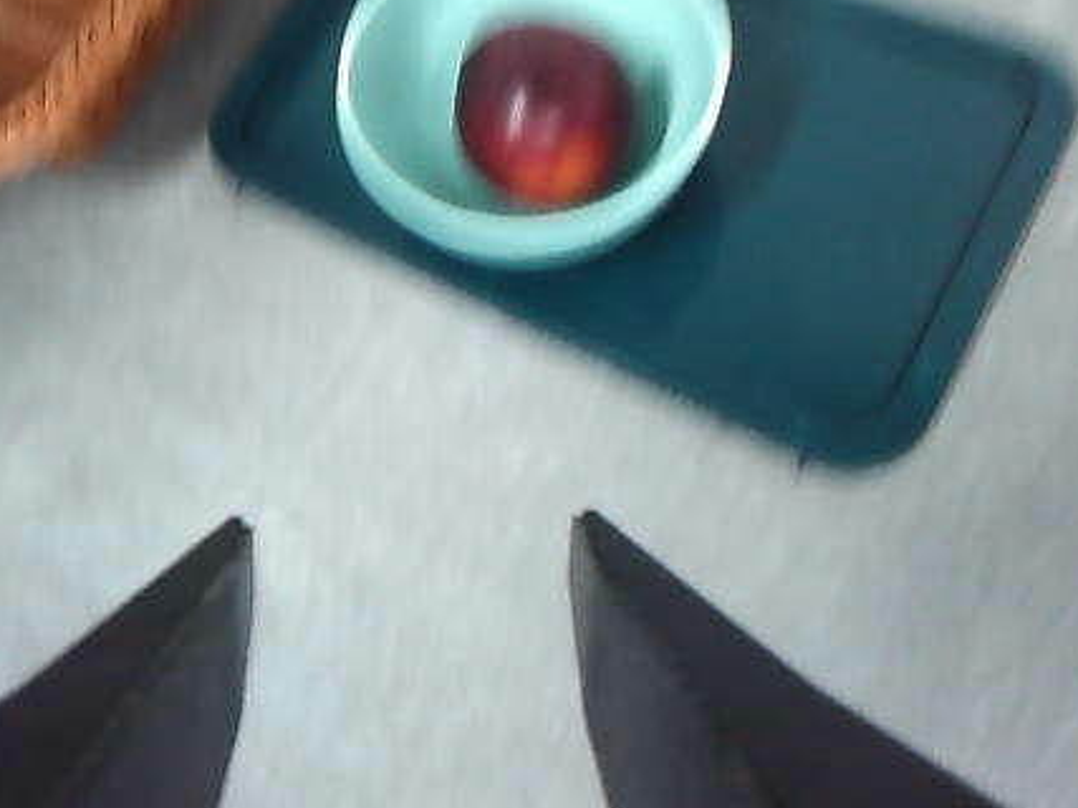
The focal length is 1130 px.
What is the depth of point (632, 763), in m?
0.098
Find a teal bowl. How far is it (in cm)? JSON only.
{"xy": [402, 155], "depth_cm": 37.9}
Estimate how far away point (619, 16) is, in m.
0.377
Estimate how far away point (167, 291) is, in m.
0.412
